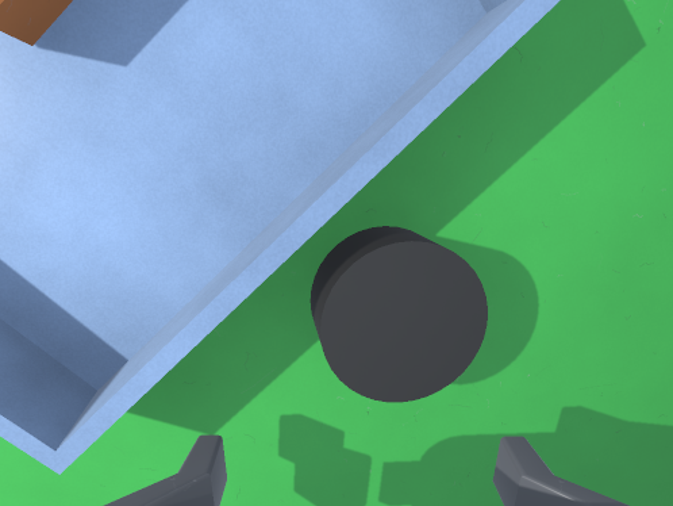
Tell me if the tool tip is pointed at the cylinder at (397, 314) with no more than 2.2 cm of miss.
no

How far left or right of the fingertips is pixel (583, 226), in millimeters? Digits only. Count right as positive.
82

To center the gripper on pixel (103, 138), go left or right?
left

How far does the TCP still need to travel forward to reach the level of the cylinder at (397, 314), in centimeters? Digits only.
0.8

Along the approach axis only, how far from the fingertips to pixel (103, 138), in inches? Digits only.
1.0

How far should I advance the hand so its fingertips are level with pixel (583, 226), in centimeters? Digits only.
4.9

